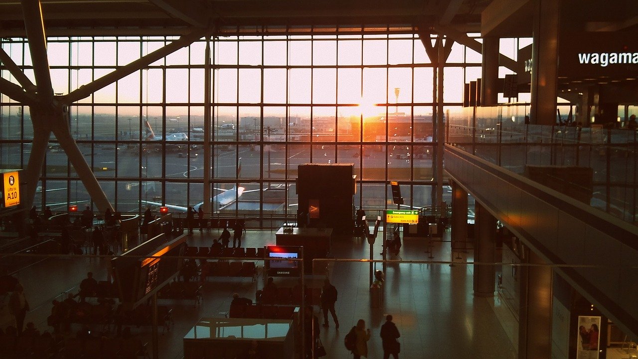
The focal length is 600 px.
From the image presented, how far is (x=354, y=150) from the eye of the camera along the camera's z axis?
30.0 meters

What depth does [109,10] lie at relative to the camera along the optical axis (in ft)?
96.6

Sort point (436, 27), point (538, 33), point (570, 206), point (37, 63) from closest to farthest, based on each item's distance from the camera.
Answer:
point (570, 206) < point (538, 33) < point (37, 63) < point (436, 27)

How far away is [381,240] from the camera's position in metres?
25.8

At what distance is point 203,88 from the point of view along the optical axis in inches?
1207

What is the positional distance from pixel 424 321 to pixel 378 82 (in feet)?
75.6

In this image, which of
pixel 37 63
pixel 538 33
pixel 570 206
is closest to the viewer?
pixel 570 206

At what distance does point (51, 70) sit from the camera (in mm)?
31781

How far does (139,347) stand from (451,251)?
16797 mm

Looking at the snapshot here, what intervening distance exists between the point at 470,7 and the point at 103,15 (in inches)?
687

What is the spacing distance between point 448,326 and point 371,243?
9.32 metres

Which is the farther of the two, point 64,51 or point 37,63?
point 64,51

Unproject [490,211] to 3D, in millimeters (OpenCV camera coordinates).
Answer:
(3825, 718, 13516)

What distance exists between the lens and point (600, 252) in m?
6.78

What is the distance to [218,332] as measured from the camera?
7977 mm

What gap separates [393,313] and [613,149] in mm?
3406

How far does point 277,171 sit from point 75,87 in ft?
38.0

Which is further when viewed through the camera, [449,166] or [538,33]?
[449,166]

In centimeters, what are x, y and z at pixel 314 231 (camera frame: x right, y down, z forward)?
(-17, 183, 2127)

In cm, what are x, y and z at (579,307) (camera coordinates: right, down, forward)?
(421, 207, 978)

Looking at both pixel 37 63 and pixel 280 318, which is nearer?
pixel 280 318

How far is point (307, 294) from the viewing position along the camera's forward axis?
26.9ft

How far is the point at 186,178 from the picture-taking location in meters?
30.8
